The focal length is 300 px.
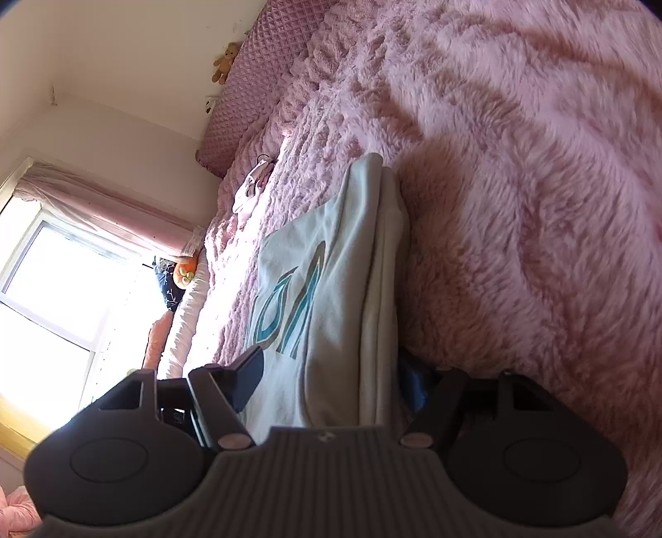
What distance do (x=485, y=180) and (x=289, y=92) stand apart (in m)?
1.47

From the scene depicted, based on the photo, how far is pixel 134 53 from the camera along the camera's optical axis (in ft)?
5.00

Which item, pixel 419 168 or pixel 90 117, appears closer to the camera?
pixel 419 168

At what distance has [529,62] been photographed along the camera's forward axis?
103 millimetres

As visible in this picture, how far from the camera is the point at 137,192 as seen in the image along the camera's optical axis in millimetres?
1714

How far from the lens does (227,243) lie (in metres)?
1.52

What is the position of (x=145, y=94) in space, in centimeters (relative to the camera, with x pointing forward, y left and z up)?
(183.1, 144.0, 145.9)

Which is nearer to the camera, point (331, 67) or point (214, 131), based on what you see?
point (331, 67)

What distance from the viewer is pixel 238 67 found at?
1526mm

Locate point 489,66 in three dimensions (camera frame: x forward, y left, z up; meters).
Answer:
(0.138, -0.100, 0.130)

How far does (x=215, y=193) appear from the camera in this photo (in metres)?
2.08

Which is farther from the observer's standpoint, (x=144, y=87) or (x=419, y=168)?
(x=144, y=87)

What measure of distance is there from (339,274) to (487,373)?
9.3 cm

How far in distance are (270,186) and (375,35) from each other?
59.5 cm

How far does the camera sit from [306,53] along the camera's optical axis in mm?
1263

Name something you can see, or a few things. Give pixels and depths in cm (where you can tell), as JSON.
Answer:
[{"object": "window", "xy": [54, 280]}, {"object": "shirt", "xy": [332, 270], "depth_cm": 16.7}]

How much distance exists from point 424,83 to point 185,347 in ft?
5.03

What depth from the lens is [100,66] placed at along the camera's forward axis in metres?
1.54
